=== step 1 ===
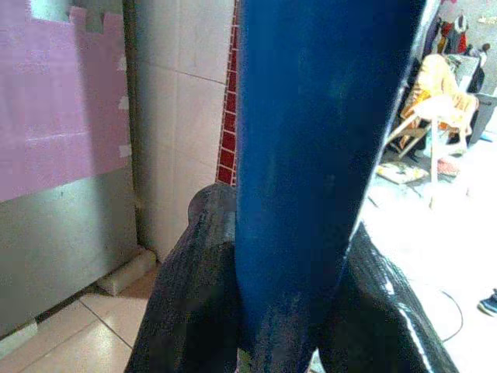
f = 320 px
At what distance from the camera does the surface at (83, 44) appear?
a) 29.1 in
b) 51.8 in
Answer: a)
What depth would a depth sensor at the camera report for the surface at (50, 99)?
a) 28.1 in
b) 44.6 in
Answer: a)
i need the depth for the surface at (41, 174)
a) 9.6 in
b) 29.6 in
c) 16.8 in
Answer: b)
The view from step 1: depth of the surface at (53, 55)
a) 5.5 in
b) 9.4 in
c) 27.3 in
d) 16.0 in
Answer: c)
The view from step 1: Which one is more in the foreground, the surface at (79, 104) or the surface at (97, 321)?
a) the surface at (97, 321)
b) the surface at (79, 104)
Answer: b)
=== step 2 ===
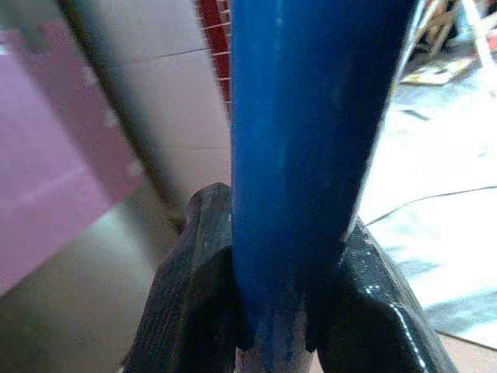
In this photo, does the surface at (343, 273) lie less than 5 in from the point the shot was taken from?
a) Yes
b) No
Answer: a)
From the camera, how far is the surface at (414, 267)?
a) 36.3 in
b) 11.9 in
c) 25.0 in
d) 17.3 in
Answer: a)
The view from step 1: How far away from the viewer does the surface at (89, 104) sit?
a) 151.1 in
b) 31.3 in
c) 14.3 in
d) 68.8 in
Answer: b)
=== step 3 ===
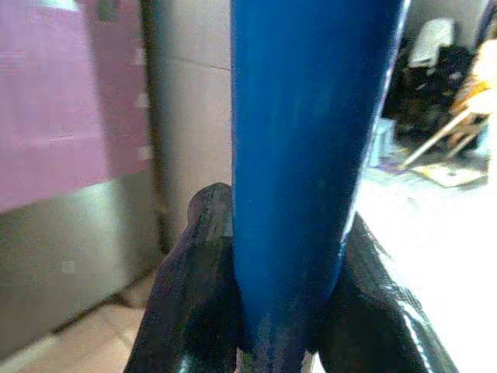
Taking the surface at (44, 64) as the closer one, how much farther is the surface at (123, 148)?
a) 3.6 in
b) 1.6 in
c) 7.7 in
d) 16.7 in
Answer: c)
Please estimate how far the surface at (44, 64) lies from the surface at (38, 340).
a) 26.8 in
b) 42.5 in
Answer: a)
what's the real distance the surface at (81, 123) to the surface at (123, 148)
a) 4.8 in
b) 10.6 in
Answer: a)
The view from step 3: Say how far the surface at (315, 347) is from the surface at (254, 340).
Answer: 0.6 in
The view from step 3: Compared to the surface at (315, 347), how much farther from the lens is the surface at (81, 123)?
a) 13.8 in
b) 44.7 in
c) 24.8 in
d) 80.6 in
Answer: c)
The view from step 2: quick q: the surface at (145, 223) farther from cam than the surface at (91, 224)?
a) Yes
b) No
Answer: a)
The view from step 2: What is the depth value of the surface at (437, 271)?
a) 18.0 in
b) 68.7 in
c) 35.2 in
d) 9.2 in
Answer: c)
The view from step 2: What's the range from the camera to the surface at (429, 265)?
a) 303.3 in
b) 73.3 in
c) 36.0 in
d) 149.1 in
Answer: c)
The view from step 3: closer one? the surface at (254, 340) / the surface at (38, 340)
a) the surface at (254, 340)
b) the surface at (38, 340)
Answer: a)
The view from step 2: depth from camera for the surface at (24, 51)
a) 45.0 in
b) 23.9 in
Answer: b)
